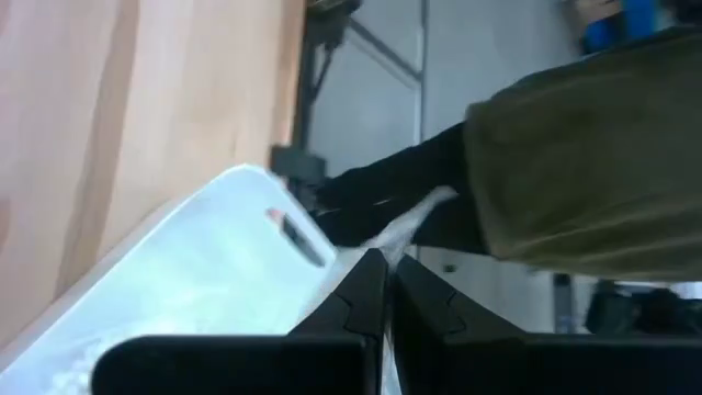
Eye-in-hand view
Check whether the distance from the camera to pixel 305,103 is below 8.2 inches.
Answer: No.
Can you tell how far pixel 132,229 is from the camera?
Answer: ~8.4 inches.
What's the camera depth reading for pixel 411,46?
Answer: ~83.5 inches.
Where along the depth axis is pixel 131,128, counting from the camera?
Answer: ~8.5 inches.
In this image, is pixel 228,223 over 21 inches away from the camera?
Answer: No.
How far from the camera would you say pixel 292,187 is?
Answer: ~11.9 inches.
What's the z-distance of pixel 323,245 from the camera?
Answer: ~9.1 inches.
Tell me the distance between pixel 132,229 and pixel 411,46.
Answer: ~85.9 inches.
